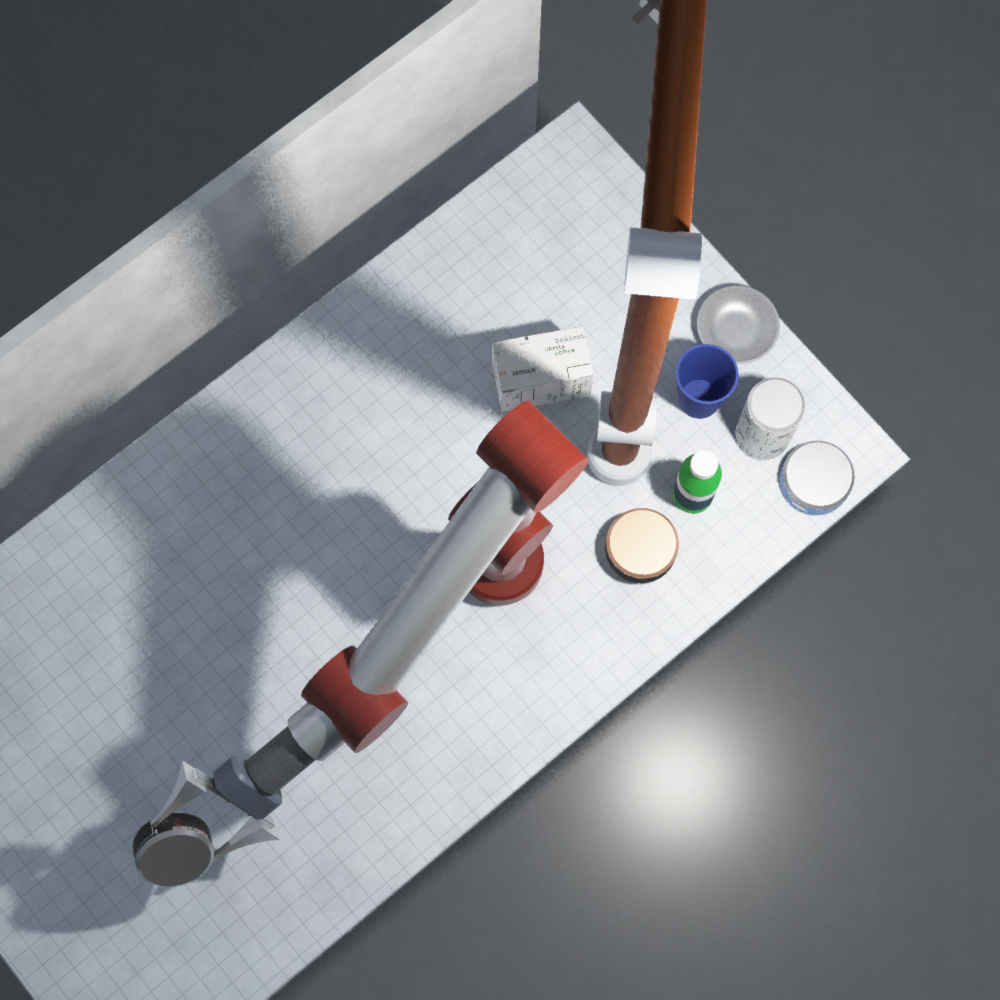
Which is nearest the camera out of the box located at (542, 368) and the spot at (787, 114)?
Should be the box located at (542, 368).
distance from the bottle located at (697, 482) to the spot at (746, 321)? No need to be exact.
0.3 metres
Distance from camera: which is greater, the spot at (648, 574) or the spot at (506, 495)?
The spot at (648, 574) is further away.
